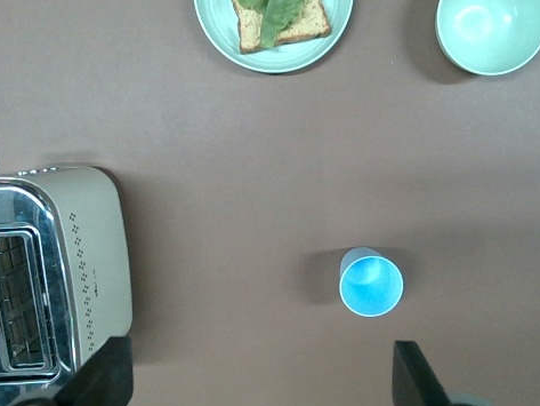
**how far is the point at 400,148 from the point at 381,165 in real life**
approx. 0.033 meters

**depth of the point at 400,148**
approx. 0.587 meters

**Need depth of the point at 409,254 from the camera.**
approx. 0.610 meters

